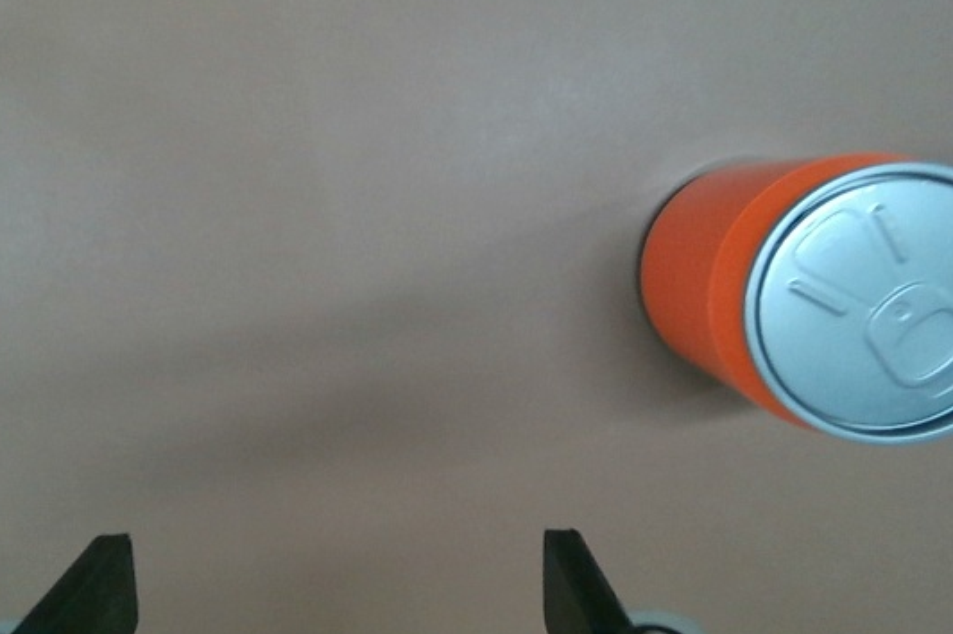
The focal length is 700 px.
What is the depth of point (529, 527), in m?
0.648
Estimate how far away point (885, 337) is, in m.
0.405
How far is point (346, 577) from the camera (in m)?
0.675
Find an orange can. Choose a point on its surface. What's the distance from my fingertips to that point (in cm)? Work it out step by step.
Where the fingertips would meet: pixel (340, 541), depth ≈ 16.4 cm
Orange can: pixel (798, 278), depth ≈ 40.4 cm
Ahead = object depth − fingertip depth = 40.4 − 16.4 = 24.0 cm
Right of the fingertips ≈ 25.3 cm
Down from the fingertips ≈ -6.6 cm
Straight-line distance = √(ahead² + right² + down²) = √(24.0² + 25.3² + (-6.6)²) = 35.5 cm
